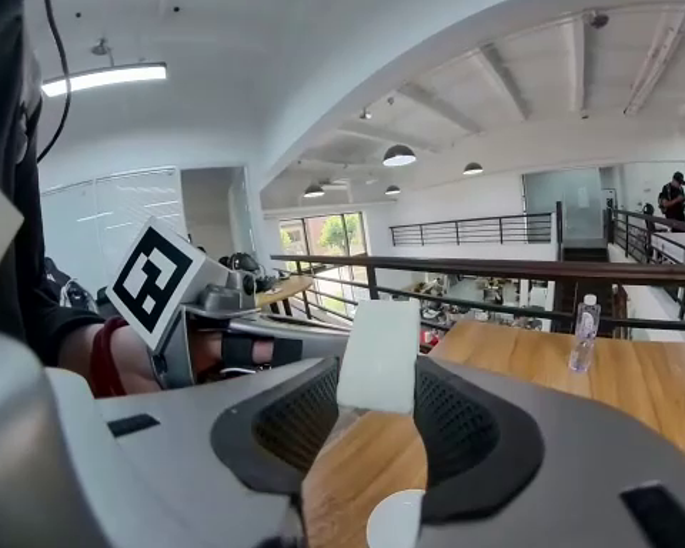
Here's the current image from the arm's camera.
Q: Need the farther of the spot at [264, 253] and the spot at [341, 177] from the camera.
A: Farther: the spot at [341, 177]
Q: the depth at the spot at [474, 351]? In m, please.
A: About 0.62m.
Q: the depth at the spot at [490, 214]? In m, please.
A: Around 4.83m.
Q: Could you estimate how far the spot at [550, 120] is from the camera? In m, please.
A: About 2.87m.
Q: Compute the norm of the vector from the spot at [550, 120] to the spot at [264, 253]. In m, please.
A: 6.61m
Q: Camera distance of the spot at [278, 120]? In m, please.
A: Close to 2.02m.
